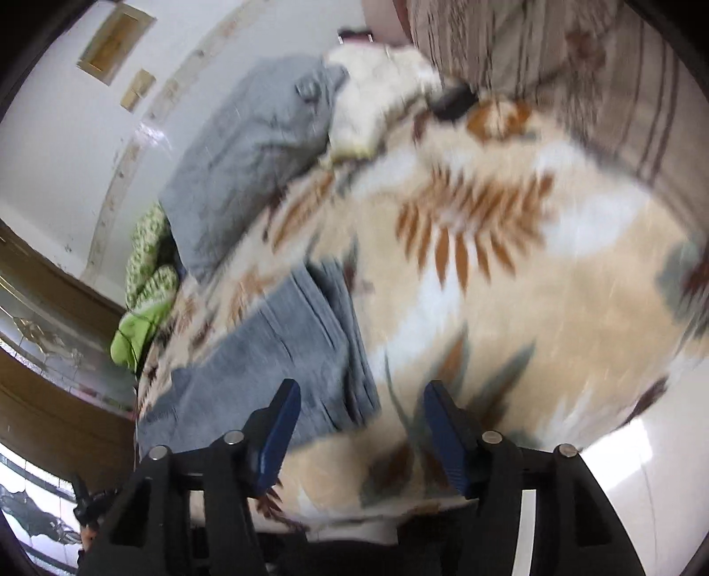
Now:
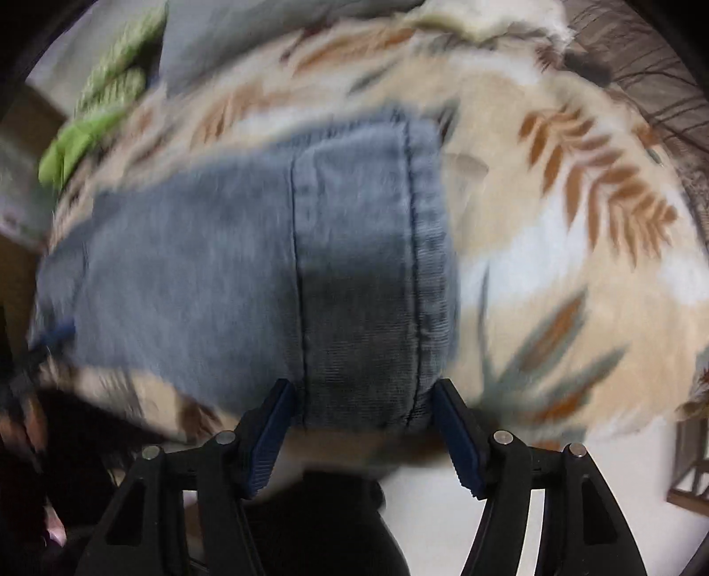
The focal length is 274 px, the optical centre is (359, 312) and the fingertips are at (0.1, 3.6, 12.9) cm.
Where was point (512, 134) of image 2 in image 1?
[390, 240]
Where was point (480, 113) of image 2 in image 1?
[367, 238]
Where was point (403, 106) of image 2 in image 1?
[331, 257]
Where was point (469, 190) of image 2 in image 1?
[365, 307]
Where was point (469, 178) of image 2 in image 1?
[364, 298]
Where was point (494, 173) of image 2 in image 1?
[380, 283]
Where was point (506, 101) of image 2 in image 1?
[384, 211]
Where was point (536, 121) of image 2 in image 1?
[409, 209]
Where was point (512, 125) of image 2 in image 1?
[390, 231]
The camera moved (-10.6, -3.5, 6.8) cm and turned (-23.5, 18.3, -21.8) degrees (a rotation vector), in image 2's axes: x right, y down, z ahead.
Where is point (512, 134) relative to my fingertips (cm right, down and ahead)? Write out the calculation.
Same point in image 1: (390, 240)
Lens distortion: too large to triangulate
Depth by eye ≈ 13.6 cm
Right of the camera ≈ 10.5 cm
Down from the camera ≈ -12.2 cm
From the fingertips = (right, down, depth) - fingertips = (10.5, -12.2, 13.6) - (0.1, 3.6, 12.9) = (10.4, -15.8, 0.7) cm
Between the fingers? no
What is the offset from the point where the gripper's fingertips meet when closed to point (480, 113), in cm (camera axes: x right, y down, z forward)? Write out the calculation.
Same point in image 1: (367, 238)
Lens distortion: too large to triangulate
Depth by eye ≈ 14.3 cm
Right of the camera ≈ 8.7 cm
Down from the camera ≈ -14.3 cm
From the fingertips = (right, down, depth) - fingertips = (8.7, -14.3, 14.3) - (0.1, 3.6, 12.9) = (8.6, -17.9, 1.4) cm
Between the fingers? no
